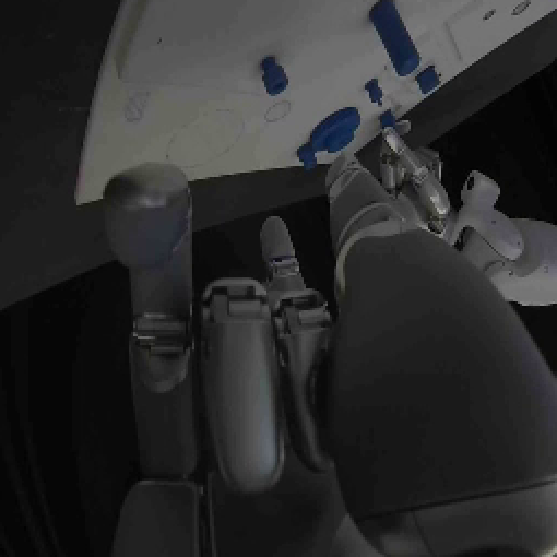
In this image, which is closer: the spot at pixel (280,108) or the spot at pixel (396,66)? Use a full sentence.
Weighing the spot at pixel (280,108) against the spot at pixel (396,66) for camera distance, the nearer is the spot at pixel (396,66).
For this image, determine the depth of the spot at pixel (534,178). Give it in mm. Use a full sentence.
The estimated depth of the spot at pixel (534,178) from the camera is 998 mm.
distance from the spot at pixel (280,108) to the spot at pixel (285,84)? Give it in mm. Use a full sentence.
Going straight from the spot at pixel (280,108) to the spot at pixel (285,84) covers 85 mm.
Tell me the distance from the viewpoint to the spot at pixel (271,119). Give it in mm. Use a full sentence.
From the viewpoint of this photo, the spot at pixel (271,119) is 235 mm away.
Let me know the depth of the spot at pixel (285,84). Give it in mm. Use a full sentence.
From the lens, the spot at pixel (285,84) is about 146 mm away.
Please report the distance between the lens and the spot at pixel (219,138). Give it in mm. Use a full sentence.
Relative to the camera, the spot at pixel (219,138) sits at a depth of 224 mm.
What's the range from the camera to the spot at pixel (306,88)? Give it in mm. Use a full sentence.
From the lens, the spot at pixel (306,88) is about 208 mm away.
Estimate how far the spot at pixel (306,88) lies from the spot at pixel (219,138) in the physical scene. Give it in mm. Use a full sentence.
The segment joining the spot at pixel (219,138) and the spot at pixel (306,88) has a length of 75 mm.
